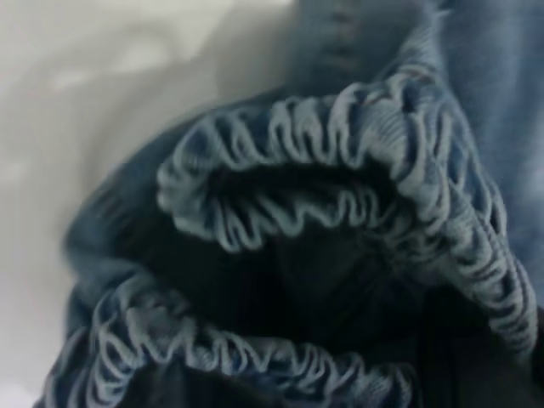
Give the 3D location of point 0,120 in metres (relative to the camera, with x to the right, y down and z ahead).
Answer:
(-0.089, -0.029, 0.169)

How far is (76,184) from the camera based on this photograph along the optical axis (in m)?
0.184

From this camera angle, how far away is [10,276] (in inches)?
7.02

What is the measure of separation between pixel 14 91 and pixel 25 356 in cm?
9.1

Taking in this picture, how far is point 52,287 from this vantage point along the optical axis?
0.186 meters

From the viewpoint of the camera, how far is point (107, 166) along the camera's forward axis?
189 mm

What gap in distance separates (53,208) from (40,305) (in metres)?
0.035

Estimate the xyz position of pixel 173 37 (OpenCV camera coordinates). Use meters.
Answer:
(-0.038, -0.064, 0.193)

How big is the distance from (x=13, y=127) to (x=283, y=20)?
0.111 m

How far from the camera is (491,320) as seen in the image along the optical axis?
10.4cm

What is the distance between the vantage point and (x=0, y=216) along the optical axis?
174mm

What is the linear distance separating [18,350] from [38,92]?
0.089 meters

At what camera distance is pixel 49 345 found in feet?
0.617

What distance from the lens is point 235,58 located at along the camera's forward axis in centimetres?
20.7

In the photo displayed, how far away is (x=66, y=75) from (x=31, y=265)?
0.218 feet

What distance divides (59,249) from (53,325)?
28 millimetres

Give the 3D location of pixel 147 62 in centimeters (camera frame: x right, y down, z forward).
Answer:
(-4.7, -5.4, 19.0)

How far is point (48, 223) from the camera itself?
0.182 meters
